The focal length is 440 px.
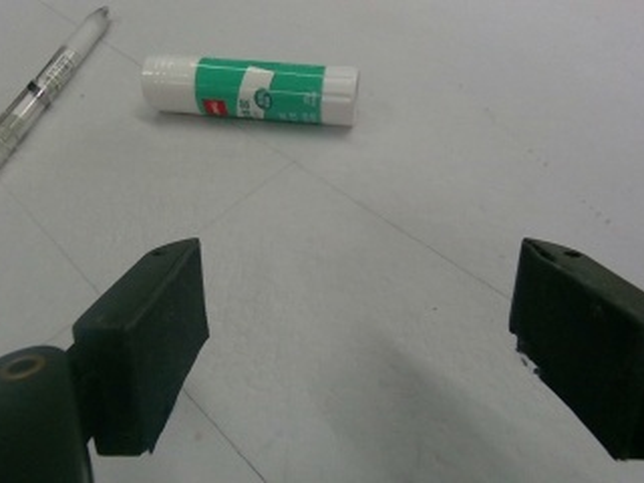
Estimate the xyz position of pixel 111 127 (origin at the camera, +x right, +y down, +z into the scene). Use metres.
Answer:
(-0.100, -0.054, 0.206)

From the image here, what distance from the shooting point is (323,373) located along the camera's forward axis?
135 millimetres

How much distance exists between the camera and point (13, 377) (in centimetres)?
6.0

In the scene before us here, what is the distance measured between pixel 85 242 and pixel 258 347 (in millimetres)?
82

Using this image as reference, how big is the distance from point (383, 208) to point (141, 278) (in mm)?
113

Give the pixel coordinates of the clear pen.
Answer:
(35, 93)

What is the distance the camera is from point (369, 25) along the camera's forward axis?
25.9cm

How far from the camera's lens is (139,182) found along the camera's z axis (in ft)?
0.605

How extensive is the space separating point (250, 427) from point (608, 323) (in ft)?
0.314

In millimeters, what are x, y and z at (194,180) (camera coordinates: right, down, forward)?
(-54, -26, 184)

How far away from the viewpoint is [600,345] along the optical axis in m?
0.073

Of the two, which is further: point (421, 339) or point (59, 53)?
point (59, 53)

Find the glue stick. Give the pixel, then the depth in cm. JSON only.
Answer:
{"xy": [252, 89], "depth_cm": 18.9}

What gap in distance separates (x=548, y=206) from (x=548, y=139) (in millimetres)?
41

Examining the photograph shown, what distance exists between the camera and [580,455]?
0.121 metres

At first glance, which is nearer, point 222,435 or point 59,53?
point 222,435

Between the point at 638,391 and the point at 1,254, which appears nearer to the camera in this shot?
the point at 638,391

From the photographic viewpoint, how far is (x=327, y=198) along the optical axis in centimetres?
17.7

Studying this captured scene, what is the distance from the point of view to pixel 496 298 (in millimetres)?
150
